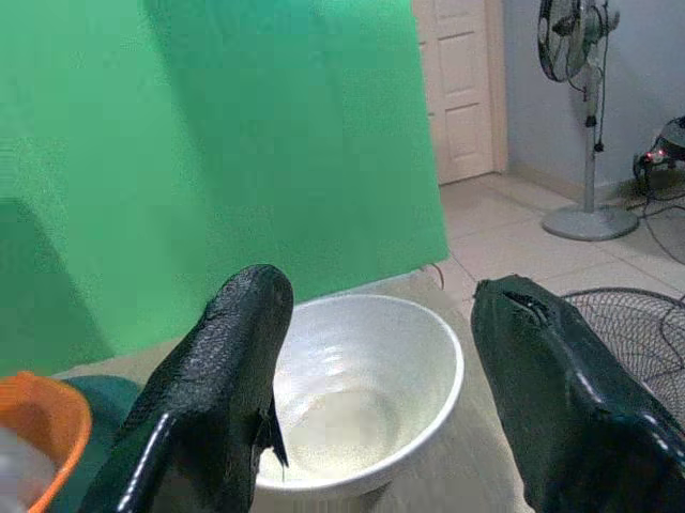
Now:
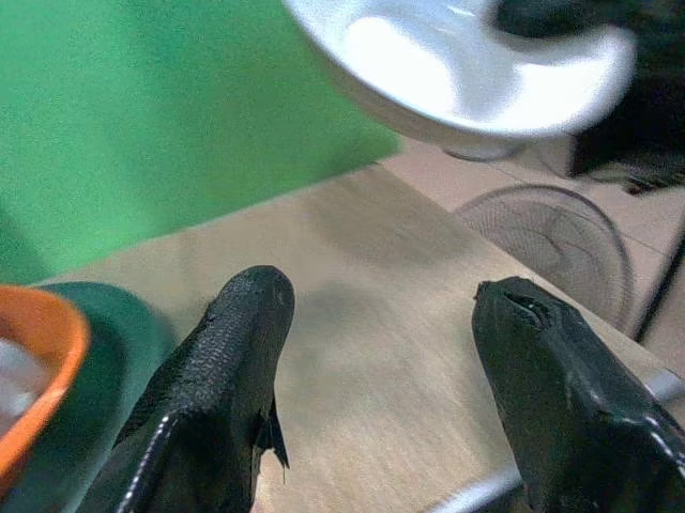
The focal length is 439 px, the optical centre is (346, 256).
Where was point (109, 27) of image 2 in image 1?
[164, 153]
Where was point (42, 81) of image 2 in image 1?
[109, 198]
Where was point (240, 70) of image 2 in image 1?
[279, 183]
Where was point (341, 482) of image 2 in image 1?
out of view
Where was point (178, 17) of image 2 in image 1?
[223, 141]
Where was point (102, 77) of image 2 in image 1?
[157, 193]
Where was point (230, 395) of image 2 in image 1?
on the gripper
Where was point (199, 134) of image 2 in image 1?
[240, 239]
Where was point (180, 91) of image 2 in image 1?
[223, 203]
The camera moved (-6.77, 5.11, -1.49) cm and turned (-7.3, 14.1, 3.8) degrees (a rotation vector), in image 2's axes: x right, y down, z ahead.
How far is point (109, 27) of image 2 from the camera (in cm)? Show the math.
Same point in image 1: (164, 153)
Lens distortion: small
Without the rotation = (164, 153) rotated by (7.3, -14.1, -3.8) degrees = (-2, 89)
Parallax in x = -2 − 109 = -111 px
Pixels from centre = -2 − 346 = -348 px
Depth = (focal length × move right − pixels from centre × move ahead) ÷ parallax = (439 × (-6.77) − (-348) × (-1.49)) ÷ (-111) = (-2972.03 − 518.52) ÷ (-111) = -3490.55 ÷ (-111) = 31.4 cm
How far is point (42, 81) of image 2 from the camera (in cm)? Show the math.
Same point in image 1: (109, 198)
Lens distortion: small
Without the rotation = (109, 198) rotated by (7.3, -14.1, -3.8) degrees = (-72, 146)
Parallax in x = -72 − 42 = -114 px
Pixels from centre = -72 − 346 = -418 px
Depth = (focal length × move right − pixels from centre × move ahead) ÷ parallax = (439 × (-6.77) − (-418) × (-1.49)) ÷ (-114) = (-2972.03 − 622.82) ÷ (-114) = -3594.85 ÷ (-114) = 31.5 cm
